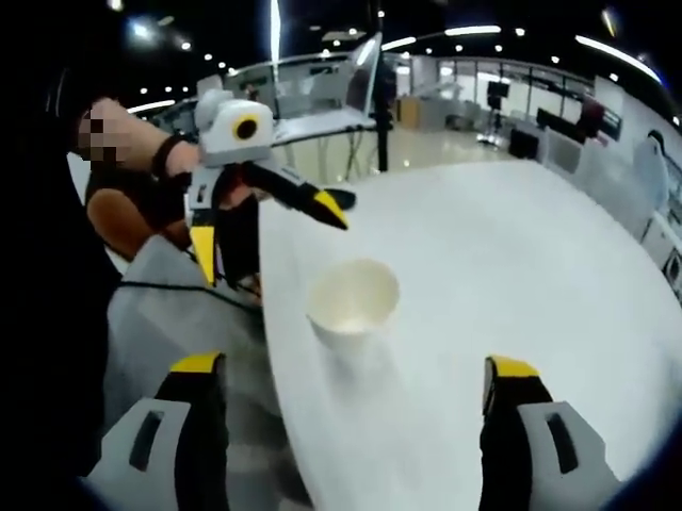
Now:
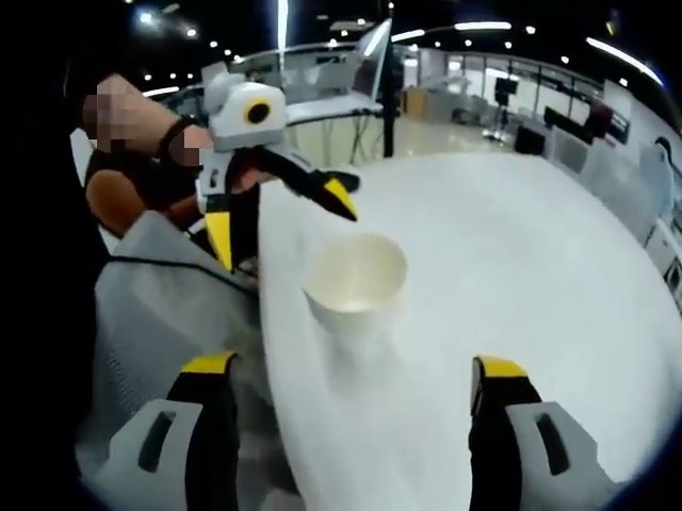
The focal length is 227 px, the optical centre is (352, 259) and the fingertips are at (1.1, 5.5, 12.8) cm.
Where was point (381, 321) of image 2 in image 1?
[379, 338]
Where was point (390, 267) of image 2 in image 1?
[384, 290]
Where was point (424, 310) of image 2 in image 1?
[420, 323]
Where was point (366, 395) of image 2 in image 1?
[366, 405]
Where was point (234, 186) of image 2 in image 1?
[223, 202]
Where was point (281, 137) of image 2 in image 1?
[269, 153]
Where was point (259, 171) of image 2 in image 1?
[248, 187]
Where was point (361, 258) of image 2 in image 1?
[356, 282]
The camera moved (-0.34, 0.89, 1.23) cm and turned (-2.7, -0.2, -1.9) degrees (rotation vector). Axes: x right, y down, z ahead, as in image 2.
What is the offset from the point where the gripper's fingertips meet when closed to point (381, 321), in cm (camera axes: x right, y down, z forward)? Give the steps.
Same point in image 1: (379, 338)
Lens distortion: small
Without the rotation = (379, 338) rotated by (2.7, 0.2, 1.9) degrees = (377, 327)
Disparity in y = 327 - 321 = 6 px, too small to triangulate
Depth by eye ≈ 13.7 cm
Right of the camera ≈ 1.8 cm
Down from the camera ≈ 3.9 cm
Offset = (right, down, depth) - fingertips = (1.8, 3.9, 13.7) - (1.1, 5.5, 12.8) = (0.7, -1.6, 0.9) cm
Between the fingers? maybe
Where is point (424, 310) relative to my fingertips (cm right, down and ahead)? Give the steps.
Same point in image 1: (420, 323)
Lens distortion: small
Without the rotation = (420, 323) rotated by (2.7, 0.2, 1.9) degrees = (418, 314)
Disparity in x = 418 - 424 = -6 px, too small to triangulate
Depth by eye ≈ 24.5 cm
Right of the camera ≈ 8.2 cm
Down from the camera ≈ 5.8 cm
Offset = (right, down, depth) - fingertips = (8.2, 5.8, 24.5) - (1.1, 5.5, 12.8) = (7.1, 0.3, 11.7) cm
Between the fingers? no
